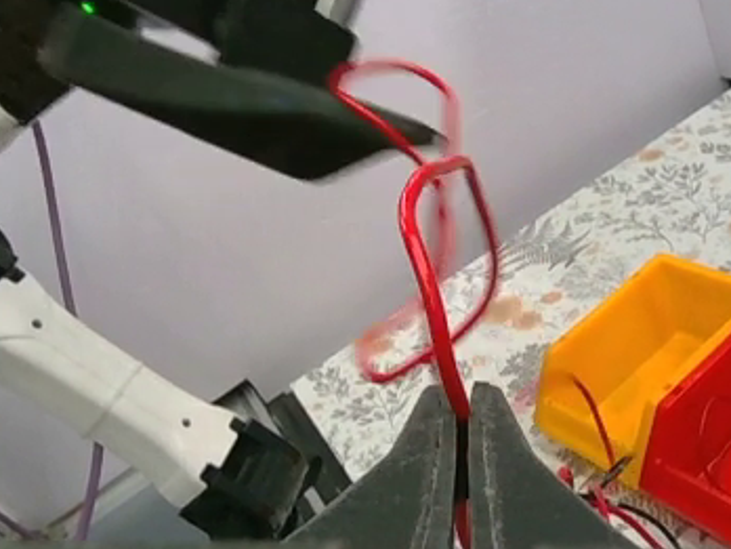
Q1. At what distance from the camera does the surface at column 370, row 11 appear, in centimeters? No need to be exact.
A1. about 89 cm

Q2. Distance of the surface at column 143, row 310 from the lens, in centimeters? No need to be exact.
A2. about 91 cm

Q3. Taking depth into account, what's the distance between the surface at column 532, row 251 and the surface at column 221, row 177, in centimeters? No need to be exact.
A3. about 35 cm

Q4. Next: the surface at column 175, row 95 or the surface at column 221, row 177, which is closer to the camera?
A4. the surface at column 175, row 95

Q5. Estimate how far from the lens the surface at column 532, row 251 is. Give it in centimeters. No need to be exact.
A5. about 93 cm

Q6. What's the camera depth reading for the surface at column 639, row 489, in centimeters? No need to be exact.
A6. about 56 cm

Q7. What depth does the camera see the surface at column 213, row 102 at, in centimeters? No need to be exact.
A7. about 26 cm

